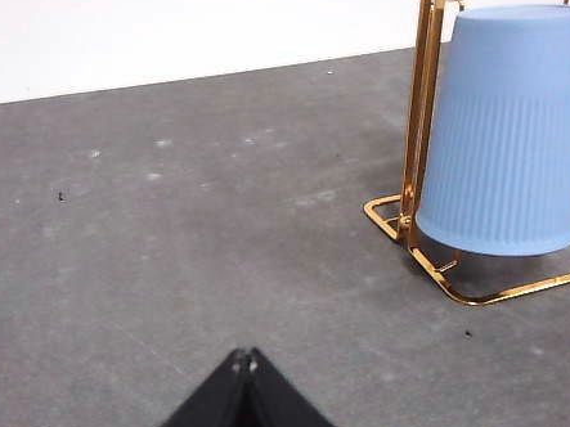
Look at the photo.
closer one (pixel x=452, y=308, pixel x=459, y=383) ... pixel x=459, y=383
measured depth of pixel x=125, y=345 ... 0.307 m
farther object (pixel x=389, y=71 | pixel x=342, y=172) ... pixel x=389, y=71
